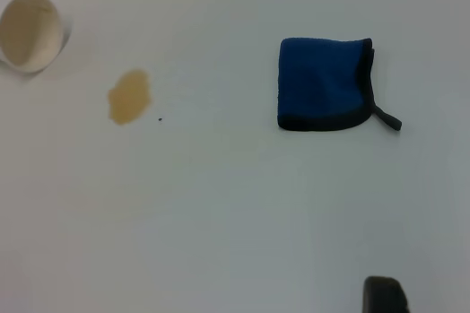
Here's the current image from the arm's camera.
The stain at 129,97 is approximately 4.8 cm in width.
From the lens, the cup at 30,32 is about 64.1 cm away.
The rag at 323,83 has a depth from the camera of 60.0 cm.
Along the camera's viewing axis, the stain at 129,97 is 61.7 cm out.
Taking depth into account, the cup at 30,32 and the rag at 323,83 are 34.6 cm apart.
